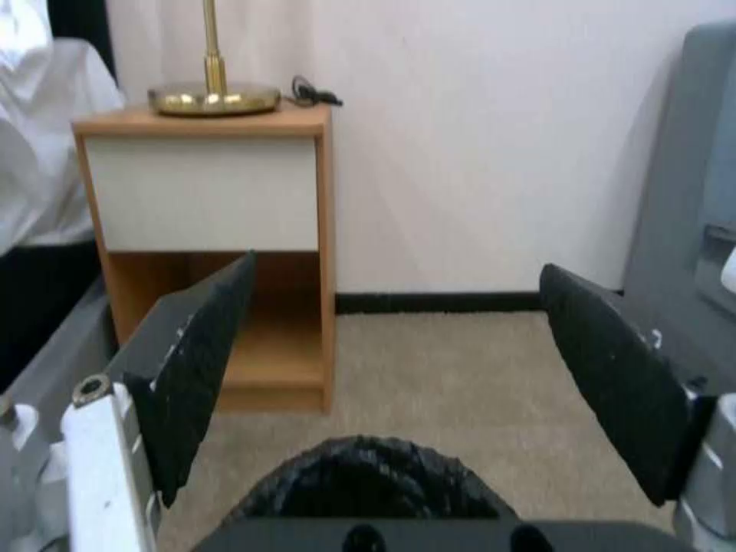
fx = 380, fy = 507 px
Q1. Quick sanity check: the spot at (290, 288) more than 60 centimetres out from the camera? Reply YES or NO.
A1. YES

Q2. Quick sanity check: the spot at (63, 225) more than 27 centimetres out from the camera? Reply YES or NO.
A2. YES

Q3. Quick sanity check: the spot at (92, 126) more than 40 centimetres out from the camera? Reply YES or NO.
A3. YES

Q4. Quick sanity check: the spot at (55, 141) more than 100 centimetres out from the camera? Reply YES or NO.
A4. NO

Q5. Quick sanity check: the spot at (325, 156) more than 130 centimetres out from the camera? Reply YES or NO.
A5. NO

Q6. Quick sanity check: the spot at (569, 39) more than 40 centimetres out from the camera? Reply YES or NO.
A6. YES

